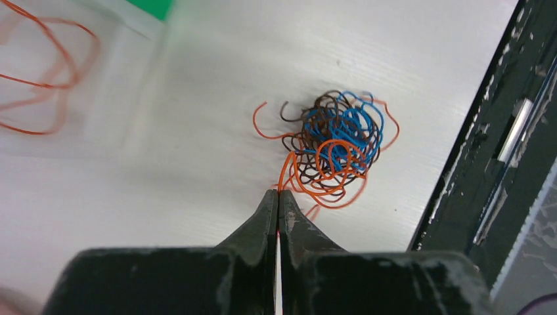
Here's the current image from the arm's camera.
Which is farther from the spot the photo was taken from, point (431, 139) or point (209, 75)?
point (431, 139)
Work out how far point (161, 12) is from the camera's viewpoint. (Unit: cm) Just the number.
21.2
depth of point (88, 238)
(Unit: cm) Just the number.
27.0
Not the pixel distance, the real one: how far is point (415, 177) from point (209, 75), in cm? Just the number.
23.4
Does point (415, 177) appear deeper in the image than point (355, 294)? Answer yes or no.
Yes
